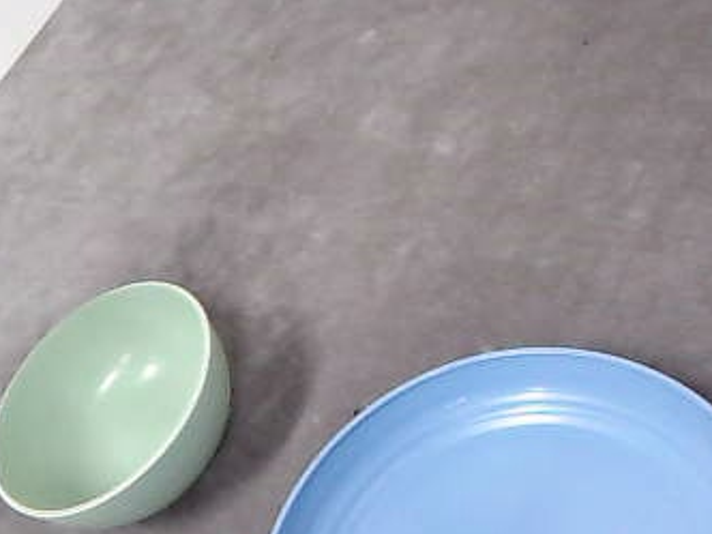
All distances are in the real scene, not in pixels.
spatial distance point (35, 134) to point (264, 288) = 34.7 cm.
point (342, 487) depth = 40.7 cm.
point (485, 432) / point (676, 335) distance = 8.6 cm.
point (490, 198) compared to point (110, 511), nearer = Point (110, 511).
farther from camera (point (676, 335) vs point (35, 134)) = Point (35, 134).
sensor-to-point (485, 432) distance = 40.7 cm.
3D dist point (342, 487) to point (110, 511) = 10.8 cm.
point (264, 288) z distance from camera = 54.0 cm.
